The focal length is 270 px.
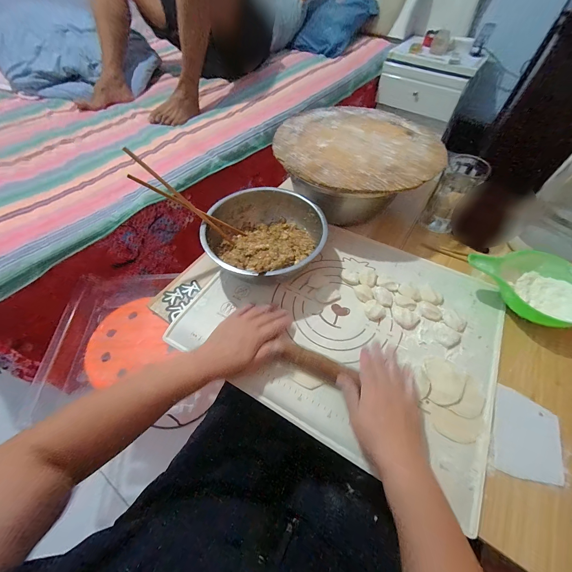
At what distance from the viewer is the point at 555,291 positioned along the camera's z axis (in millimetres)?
481

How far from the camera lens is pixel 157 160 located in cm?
83.5

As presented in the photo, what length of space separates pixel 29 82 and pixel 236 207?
3.781ft

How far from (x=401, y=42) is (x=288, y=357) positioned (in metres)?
1.964

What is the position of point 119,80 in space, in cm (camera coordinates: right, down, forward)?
(-67.0, -82.7, 106.6)

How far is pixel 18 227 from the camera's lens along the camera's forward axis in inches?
26.27

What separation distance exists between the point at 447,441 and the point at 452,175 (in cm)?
49.7

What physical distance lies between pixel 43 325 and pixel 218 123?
836mm

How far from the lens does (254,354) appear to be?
0.387 meters

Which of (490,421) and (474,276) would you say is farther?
(474,276)

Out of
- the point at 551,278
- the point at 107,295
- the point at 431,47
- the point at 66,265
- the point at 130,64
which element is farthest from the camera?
the point at 431,47

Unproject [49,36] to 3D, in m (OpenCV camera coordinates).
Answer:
(-0.891, -0.942, 1.001)

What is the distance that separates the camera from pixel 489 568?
39.1cm

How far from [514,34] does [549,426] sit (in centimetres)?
195.4

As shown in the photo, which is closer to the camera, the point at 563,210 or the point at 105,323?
the point at 563,210

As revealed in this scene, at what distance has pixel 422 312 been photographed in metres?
0.474

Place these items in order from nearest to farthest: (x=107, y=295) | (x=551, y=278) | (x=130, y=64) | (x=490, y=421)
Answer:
(x=490, y=421), (x=551, y=278), (x=107, y=295), (x=130, y=64)

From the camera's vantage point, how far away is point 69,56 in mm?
1034

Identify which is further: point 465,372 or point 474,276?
point 474,276

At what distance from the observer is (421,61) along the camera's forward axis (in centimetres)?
141.1

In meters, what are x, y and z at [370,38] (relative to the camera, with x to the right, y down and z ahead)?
(0.487, -1.418, 1.521)

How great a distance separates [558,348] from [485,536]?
305 mm

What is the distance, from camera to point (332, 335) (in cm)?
45.3
